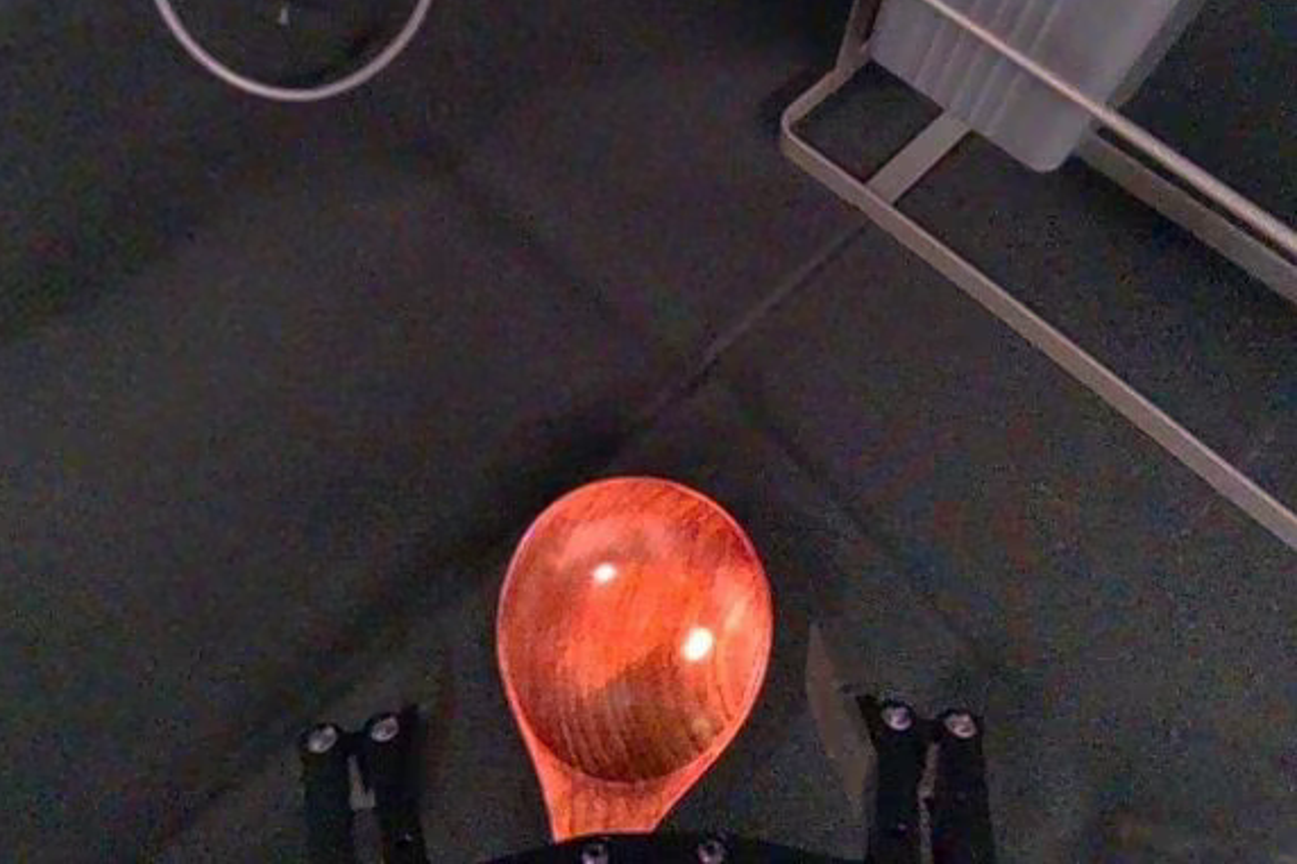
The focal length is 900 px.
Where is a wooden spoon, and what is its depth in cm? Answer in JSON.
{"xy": [633, 620], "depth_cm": 19.8}
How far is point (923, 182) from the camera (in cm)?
27.0
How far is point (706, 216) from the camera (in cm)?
27.0
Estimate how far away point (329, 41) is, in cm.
30.8
